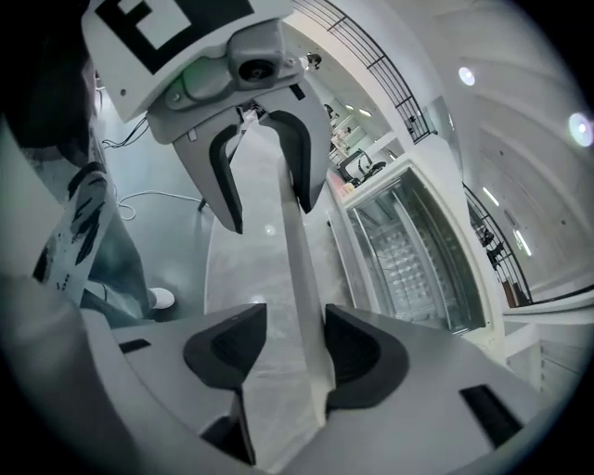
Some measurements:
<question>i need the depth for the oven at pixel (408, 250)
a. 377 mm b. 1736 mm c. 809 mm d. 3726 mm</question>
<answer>a</answer>
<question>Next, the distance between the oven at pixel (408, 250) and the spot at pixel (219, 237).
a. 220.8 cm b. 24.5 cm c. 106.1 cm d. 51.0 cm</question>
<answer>d</answer>
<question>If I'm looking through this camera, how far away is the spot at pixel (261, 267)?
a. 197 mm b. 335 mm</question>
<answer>a</answer>
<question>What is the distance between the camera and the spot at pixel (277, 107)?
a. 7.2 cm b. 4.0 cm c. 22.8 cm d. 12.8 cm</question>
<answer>a</answer>
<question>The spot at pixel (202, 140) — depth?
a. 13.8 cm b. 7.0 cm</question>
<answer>b</answer>
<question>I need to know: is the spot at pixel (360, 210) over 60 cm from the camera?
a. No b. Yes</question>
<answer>a</answer>
